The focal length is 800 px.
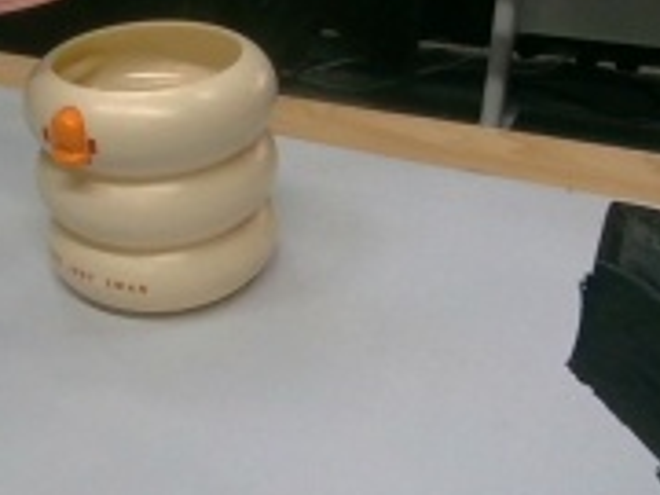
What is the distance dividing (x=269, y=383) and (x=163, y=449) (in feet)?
0.160

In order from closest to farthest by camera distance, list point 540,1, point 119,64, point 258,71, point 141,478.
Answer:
point 141,478
point 258,71
point 119,64
point 540,1

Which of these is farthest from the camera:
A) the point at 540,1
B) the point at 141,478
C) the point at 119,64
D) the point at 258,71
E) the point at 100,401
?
the point at 540,1

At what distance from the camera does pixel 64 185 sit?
0.296 m

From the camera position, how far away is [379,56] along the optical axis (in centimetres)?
185.2

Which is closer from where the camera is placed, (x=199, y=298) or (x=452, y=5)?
(x=199, y=298)

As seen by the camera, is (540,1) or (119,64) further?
(540,1)

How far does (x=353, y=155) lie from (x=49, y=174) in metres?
0.194

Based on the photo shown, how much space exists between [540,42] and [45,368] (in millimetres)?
1997

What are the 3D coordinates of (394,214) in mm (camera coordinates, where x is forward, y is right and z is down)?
(400, 29, -16)

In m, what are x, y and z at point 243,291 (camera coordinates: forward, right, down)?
(0.345, -0.038, 0.019)

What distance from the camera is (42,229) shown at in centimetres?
37.7

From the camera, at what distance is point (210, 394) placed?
0.292 meters

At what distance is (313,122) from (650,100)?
1697 millimetres

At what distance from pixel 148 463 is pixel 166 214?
9.1 centimetres

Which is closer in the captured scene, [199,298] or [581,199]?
[199,298]

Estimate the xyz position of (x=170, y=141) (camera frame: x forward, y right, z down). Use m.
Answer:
(0.282, -0.057, -0.038)

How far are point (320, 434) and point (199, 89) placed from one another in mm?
129

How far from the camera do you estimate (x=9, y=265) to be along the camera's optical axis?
350 millimetres

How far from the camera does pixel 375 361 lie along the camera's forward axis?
31.3 cm

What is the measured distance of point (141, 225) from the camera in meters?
0.296

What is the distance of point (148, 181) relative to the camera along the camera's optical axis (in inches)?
11.45

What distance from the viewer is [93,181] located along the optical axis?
0.952ft
